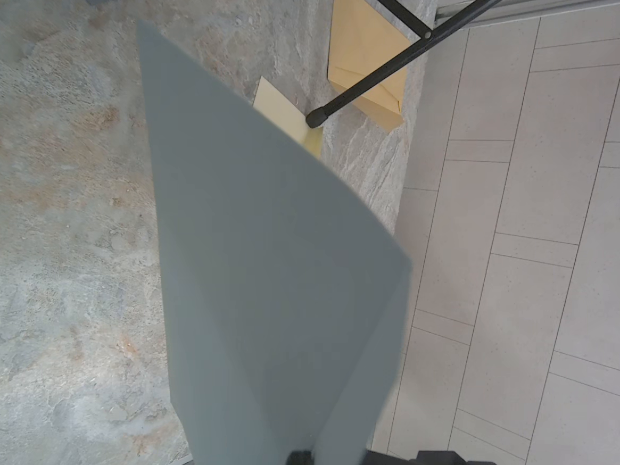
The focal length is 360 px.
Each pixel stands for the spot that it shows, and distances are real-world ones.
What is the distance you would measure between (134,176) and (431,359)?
64.6cm

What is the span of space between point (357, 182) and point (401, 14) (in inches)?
9.25

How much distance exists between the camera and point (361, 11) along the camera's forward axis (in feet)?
1.664

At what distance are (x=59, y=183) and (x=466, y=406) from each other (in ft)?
2.400

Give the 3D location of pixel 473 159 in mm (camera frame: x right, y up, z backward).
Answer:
(319, 131, -698)

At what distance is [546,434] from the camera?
1.937 ft

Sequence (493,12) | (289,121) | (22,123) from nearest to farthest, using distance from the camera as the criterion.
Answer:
(22,123), (289,121), (493,12)

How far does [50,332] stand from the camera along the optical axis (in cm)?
27.2

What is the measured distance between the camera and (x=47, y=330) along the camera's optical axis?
271 millimetres

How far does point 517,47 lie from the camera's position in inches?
26.21

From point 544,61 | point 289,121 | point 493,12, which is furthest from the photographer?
point 493,12

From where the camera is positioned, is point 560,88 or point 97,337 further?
point 560,88

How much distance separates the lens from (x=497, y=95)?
26.79 inches

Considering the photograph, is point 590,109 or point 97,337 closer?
point 97,337

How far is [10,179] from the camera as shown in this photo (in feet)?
0.802

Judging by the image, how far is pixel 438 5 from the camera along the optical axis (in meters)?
0.721

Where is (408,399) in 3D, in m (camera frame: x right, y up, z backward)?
(0.214, -0.341, -0.747)

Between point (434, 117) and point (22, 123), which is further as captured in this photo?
point (434, 117)

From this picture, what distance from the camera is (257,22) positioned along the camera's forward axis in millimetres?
381

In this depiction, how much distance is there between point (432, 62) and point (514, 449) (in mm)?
725

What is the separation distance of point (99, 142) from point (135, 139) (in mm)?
28

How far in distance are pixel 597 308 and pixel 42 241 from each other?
0.738m

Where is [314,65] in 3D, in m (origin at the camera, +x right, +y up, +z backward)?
(0.005, 0.192, -0.457)
